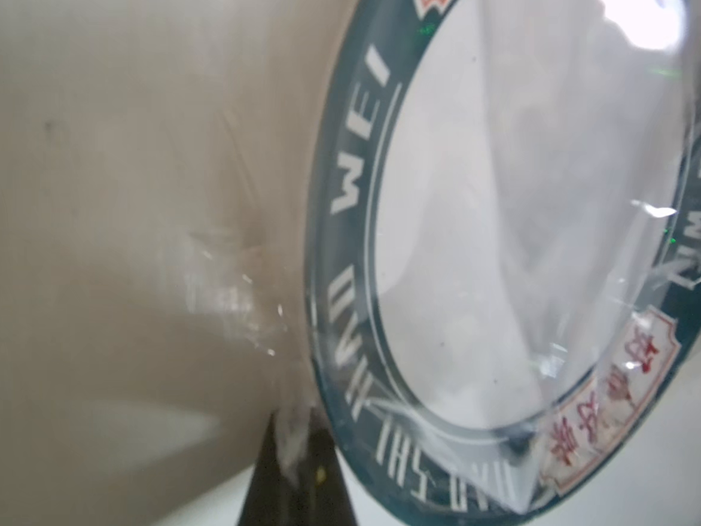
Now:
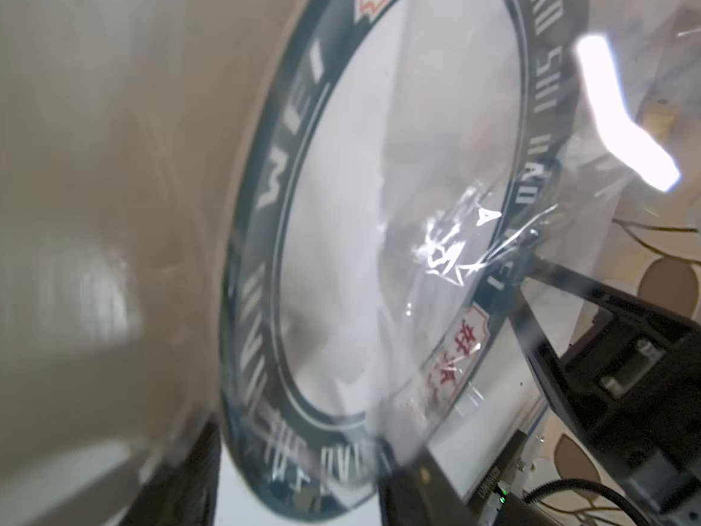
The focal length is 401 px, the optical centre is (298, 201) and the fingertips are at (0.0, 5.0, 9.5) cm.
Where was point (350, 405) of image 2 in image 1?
[485, 419]
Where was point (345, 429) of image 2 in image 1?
[481, 445]
